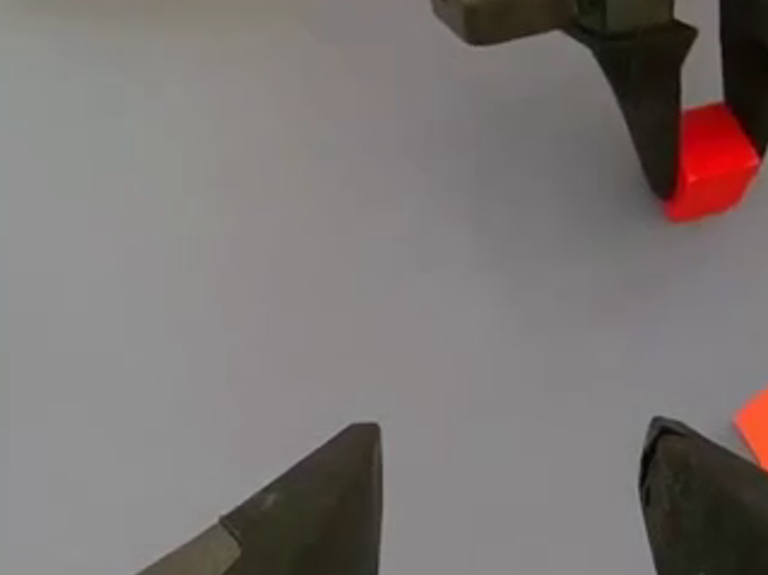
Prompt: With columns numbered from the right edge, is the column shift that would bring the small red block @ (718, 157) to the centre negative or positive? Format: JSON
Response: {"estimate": "positive"}

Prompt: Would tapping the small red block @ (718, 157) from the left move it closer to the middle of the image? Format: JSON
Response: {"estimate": "no"}

